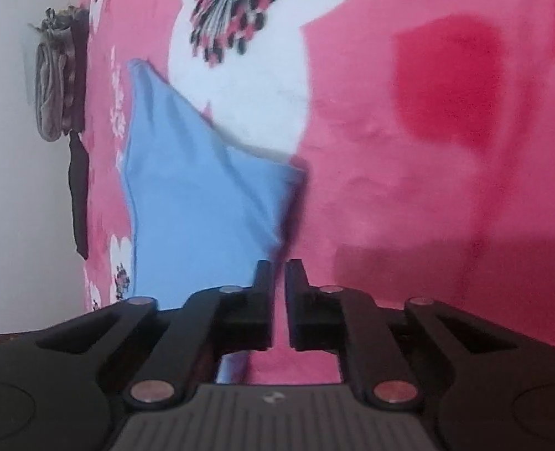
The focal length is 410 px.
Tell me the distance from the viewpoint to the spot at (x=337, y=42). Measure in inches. 6.2 inches.
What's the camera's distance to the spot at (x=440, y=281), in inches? 5.2 inches.
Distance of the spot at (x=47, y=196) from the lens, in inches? 67.4 inches.
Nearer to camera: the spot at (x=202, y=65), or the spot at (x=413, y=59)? The spot at (x=413, y=59).
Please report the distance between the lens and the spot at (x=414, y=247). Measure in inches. 5.4 inches.
